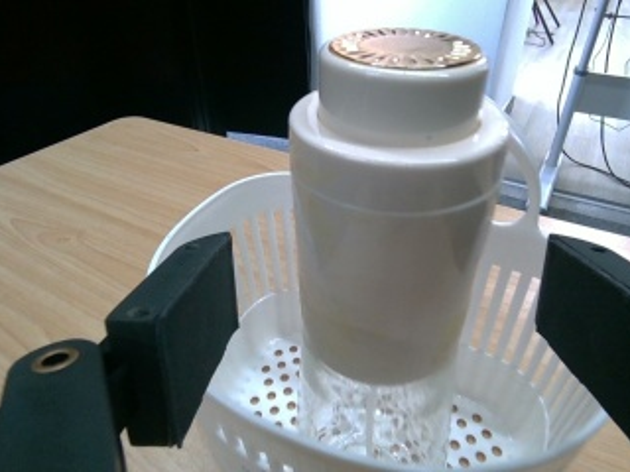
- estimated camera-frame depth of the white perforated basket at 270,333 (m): 0.24
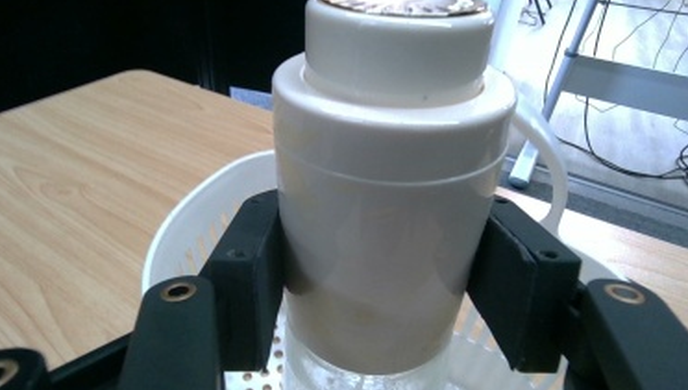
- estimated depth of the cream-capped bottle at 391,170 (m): 0.06
